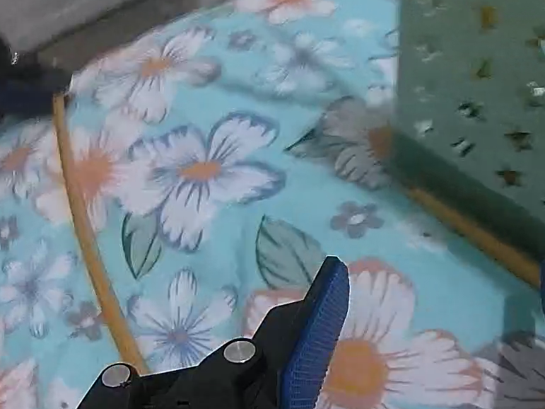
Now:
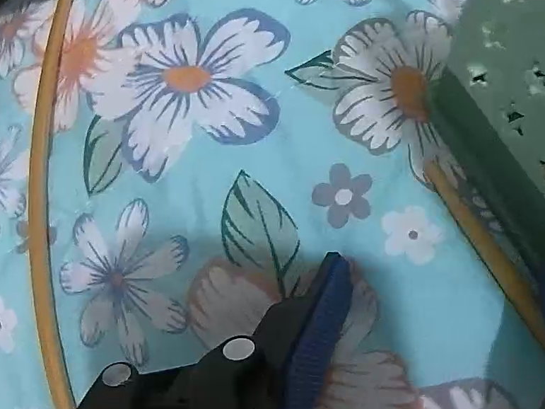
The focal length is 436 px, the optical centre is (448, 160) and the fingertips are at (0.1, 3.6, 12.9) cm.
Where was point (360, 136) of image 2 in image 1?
[359, 181]
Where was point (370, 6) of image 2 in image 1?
[335, 89]
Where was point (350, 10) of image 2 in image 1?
[321, 96]
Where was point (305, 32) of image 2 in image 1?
[290, 119]
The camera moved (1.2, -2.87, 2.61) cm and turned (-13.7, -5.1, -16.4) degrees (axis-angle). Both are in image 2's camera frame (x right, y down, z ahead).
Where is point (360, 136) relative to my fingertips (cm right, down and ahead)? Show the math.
Match in image 1: (359, 181)
Lens distortion: small
With the camera's turn undone = (359, 181) rotated by (13.7, 5.1, 16.4) degrees = (410, 57)
Disparity in y = 57 - 136 = -79 px
Pixels from centre = 57 - 160 = -103 px
Depth = (focal length × move down - pixels from centre × move ahead) / disparity = (436 × (-2.87) - (-103) × 2.61) / (-79) = (-1251.32 - (-268.83)) / (-79) = -982.49 / (-79) = 12.4 cm
Right of the camera = (x - centre x) × depth / focal length = (360 - 448) × 12.4 / 436 = -2.5 cm
Down from the camera = (y - centre y) × depth / focal length = (136 - 160) × 12.4 / 436 = -0.7 cm
Offset = (right, down, depth) - fingertips = (-2.5, -0.7, 12.4) - (0.1, 3.6, 12.9) = (-2.6, -4.3, -0.5) cm
Between the fingers? no
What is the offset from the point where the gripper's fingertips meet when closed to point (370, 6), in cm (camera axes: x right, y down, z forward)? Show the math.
Match in image 1: (335, 89)
Lens distortion: too large to triangulate
Depth by eye ≈ 14.9 cm
Right of the camera ≈ -2.9 cm
Down from the camera ≈ -5.6 cm
Offset = (right, down, depth) - fingertips = (-2.9, -5.6, 14.9) - (0.1, 3.6, 12.9) = (-3.0, -9.2, 2.0) cm
Between the fingers? no
